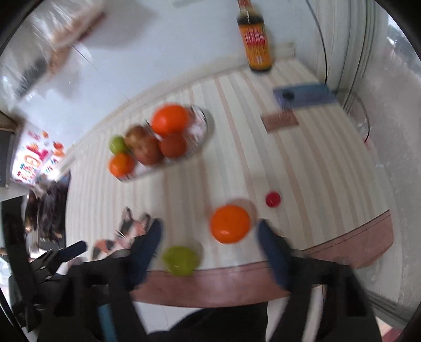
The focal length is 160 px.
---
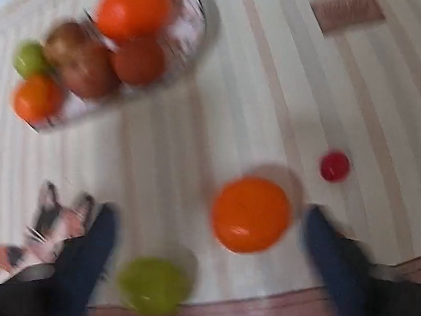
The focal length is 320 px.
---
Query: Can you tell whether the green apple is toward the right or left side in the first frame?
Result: left
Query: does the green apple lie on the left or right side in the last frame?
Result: left
